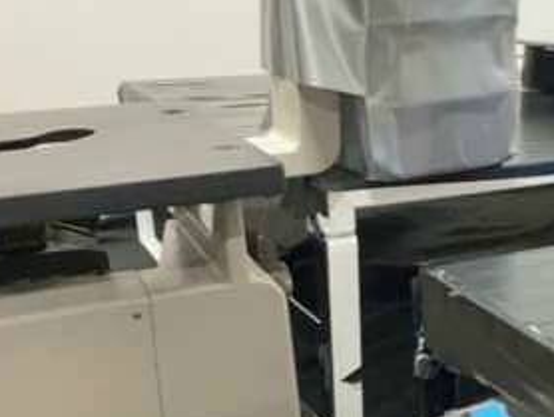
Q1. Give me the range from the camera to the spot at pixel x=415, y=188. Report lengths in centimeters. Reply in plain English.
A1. Along the camera's viewing axis, the spot at pixel x=415, y=188 is 42.6cm out.

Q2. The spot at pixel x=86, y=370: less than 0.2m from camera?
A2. Nope

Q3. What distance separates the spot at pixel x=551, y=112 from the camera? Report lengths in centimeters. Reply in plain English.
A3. The camera sees the spot at pixel x=551, y=112 at a depth of 59.7cm.

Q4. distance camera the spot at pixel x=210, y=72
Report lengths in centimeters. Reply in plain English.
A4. Along the camera's viewing axis, the spot at pixel x=210, y=72 is 111.8cm out.

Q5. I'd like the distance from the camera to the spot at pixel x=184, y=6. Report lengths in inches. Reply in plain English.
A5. In this image, the depth of the spot at pixel x=184, y=6 is roughly 42.7in.

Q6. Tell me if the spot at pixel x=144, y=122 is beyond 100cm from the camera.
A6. Nope

